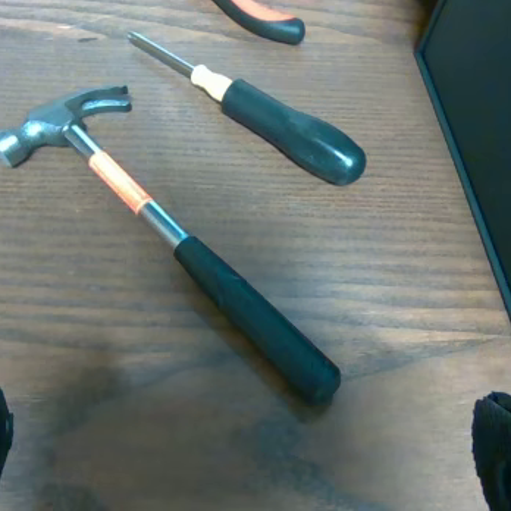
How far does the TCP still need to travel forward to reach the level of the black-handled screwdriver at [310, 141]?
A) 147 mm B) 260 mm
Answer: A) 147 mm
How far away along the pointing direction is the hammer from the gripper fingertips?
A) 147 mm B) 69 mm
Answer: A) 147 mm
quick check: the red-and-black handle at [275, 25] left or right of the tool tip
A) right B) left
Answer: A) right
What's the left-right separation from the fingertips to the hammer?
A) right 86 mm B) left 86 mm
Answer: B) left 86 mm
What is the forward (approach-axis) distance from the jaw tips to the red-and-black handle at [275, 25]?
A) 222 mm B) 711 mm C) 397 mm D) 1274 mm
Answer: A) 222 mm
